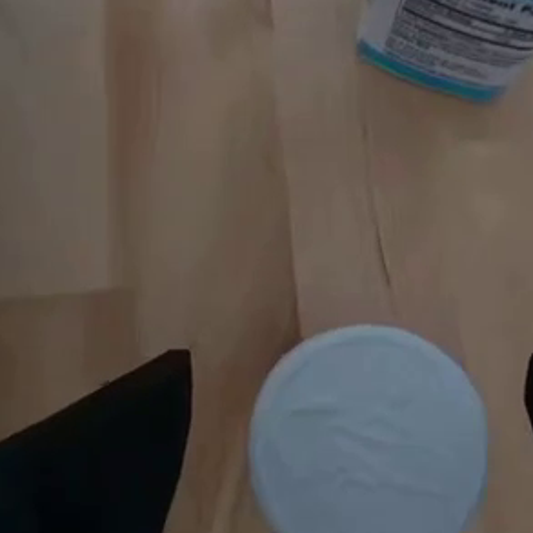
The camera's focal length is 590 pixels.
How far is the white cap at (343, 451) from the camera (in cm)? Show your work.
Real size ≈ 3.6 cm
Edge pixels: (248, 451), (486, 451)
Size in the image = 486 - 248 = 238 px
Depth = focal length × real size / size in the image = 590 × 3.6 / 238 = 8.9 cm
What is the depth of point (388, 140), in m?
0.18
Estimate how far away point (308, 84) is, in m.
0.18
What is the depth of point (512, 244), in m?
0.17
